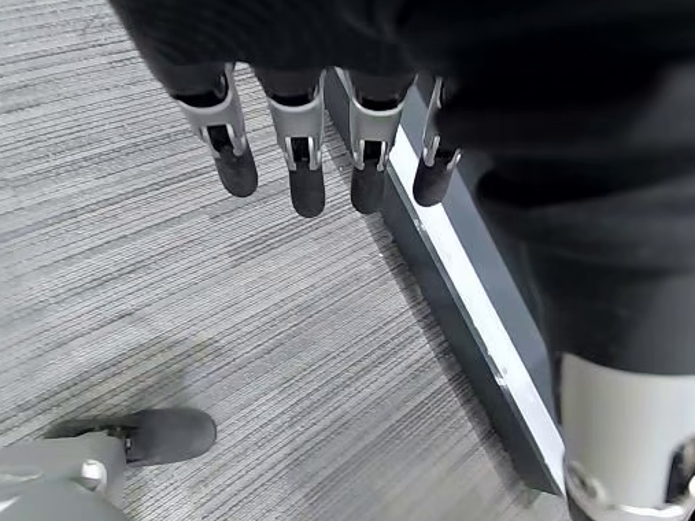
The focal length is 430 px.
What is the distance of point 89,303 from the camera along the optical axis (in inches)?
19.69

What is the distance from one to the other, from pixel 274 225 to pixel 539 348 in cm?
39.3

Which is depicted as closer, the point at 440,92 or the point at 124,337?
the point at 440,92

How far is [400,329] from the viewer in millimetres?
638

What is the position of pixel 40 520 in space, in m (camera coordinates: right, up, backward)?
(-0.160, -0.135, -0.217)

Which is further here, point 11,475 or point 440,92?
point 11,475

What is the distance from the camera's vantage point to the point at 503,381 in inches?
21.33

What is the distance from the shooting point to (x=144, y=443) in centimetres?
46.7

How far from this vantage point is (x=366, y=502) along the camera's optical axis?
1.849ft

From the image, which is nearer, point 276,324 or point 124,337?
point 124,337

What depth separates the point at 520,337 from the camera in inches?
21.75

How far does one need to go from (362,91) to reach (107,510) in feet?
0.90

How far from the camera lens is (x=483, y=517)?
0.62 m

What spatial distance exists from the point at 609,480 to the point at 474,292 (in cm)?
47.8

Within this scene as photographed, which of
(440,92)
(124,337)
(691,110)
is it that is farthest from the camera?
(124,337)

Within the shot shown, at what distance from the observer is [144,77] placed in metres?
0.57

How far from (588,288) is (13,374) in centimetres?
57.4

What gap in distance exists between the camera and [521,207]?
0.202ft

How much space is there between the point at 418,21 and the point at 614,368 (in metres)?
0.06

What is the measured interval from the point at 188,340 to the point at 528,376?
437 mm

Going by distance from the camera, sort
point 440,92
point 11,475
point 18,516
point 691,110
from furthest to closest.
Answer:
point 11,475 > point 18,516 > point 440,92 > point 691,110

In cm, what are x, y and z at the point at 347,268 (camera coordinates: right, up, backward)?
(0.0, -1.2, -62.9)

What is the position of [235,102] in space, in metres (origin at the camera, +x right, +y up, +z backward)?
(-0.033, 0.046, -0.129)
